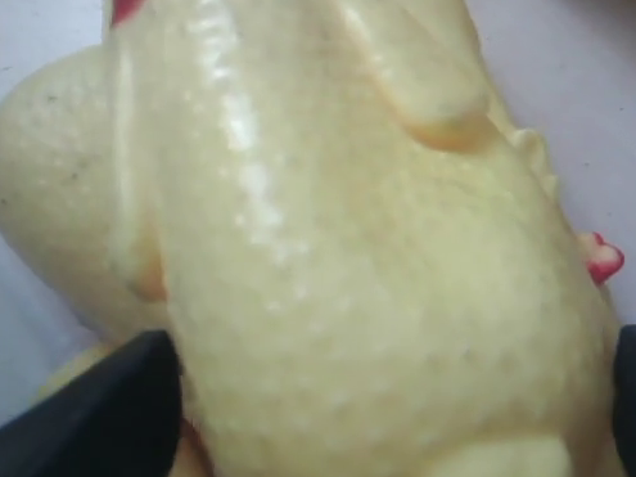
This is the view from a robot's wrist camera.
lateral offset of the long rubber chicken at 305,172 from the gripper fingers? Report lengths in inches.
Left: 0.5 in.
